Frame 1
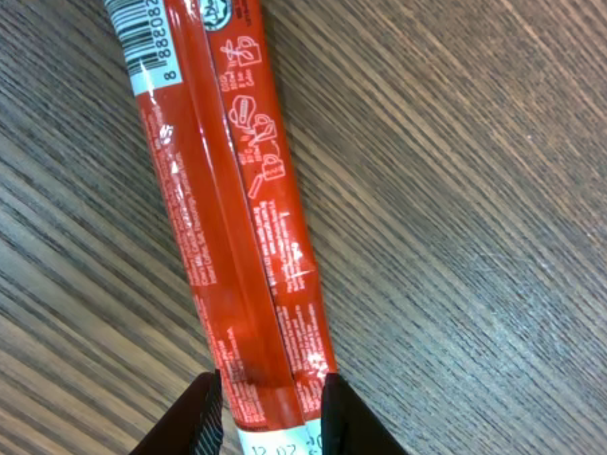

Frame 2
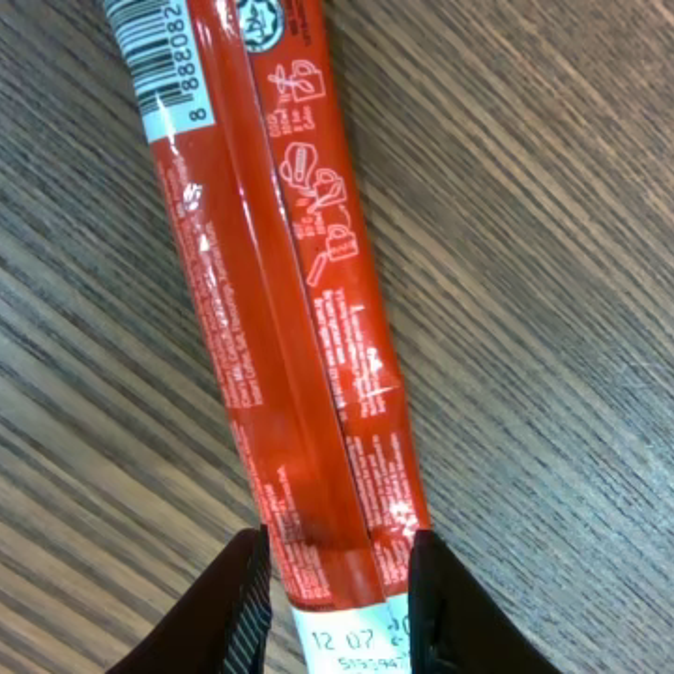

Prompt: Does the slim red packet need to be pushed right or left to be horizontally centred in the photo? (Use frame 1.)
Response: right

